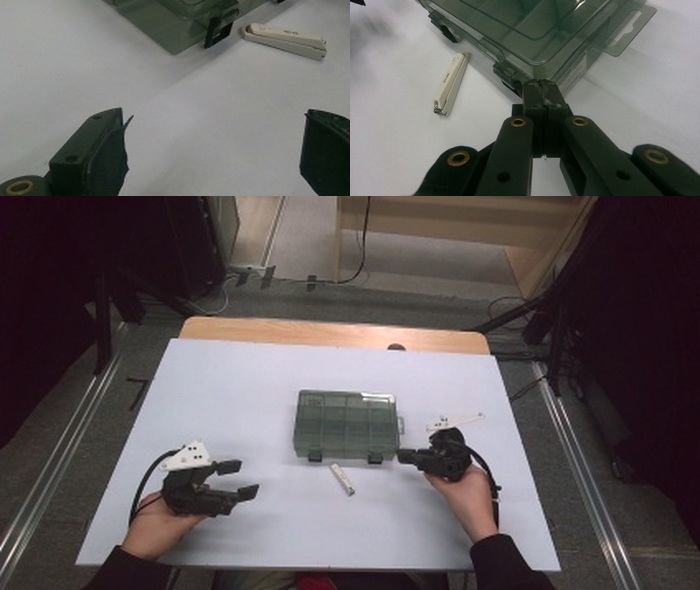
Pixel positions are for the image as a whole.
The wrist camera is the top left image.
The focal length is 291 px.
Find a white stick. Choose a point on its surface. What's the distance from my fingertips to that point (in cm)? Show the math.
Where the fingertips would meet: pixel (210, 130), depth: about 11.2 cm
White stick: pixel (284, 38), depth: about 23.3 cm
Ahead = object depth - fingertip depth = 23.3 - 11.2 = 12.1 cm
Right of the fingertips: about 7.1 cm
Down from the fingertips: about -7.2 cm
Total distance = sqrt(ahead^2 + right^2 + down^2) = sqrt(12.1^2 + 7.1^2 + (-7.2)^2) = 15.8 cm
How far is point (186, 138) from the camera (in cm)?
16.9
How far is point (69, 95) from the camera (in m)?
0.17
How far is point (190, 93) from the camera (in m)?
0.19
